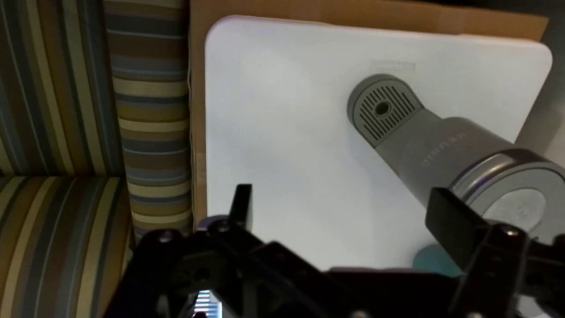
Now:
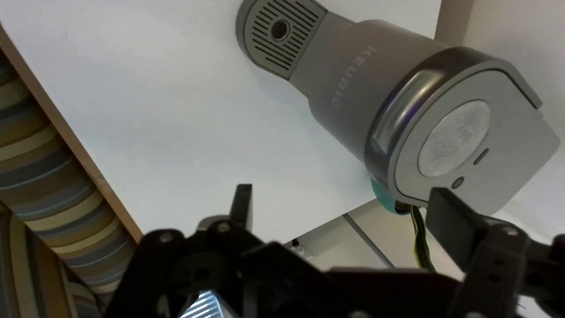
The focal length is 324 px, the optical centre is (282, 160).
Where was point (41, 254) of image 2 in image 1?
[118, 214]
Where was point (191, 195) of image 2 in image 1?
[257, 213]
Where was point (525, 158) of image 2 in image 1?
out of view
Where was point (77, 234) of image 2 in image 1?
[157, 210]
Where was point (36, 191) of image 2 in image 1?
[152, 163]
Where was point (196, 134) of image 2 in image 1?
[285, 164]
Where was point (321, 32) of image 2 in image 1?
[413, 120]
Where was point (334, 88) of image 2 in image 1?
[426, 153]
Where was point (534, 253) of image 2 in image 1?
on the gripper
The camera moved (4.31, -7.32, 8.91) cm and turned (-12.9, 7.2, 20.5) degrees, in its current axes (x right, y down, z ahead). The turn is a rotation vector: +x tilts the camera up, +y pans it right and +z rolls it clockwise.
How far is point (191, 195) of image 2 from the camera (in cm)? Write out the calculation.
Same point in image 1: (257, 213)
Lens distortion: small
With the camera's turn undone = (257, 213) rotated by (12.9, -7.2, -20.5) degrees = (224, 154)
Disparity in y = 154 - 195 = -41 px
Pixels from centre = 154 - 160 = -6 px
Depth = (focal length * move down - pixels from centre * move ahead) / disparity = (324 * (-7.32) - (-6) * 8.91) / (-41) = (-2371.68 - (-53.46)) / (-41) = -2318.22 / (-41) = 56.5 cm
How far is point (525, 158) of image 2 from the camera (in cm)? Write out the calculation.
Same point in image 1: out of view, so can't triangulate
Depth ~ 30.2 cm
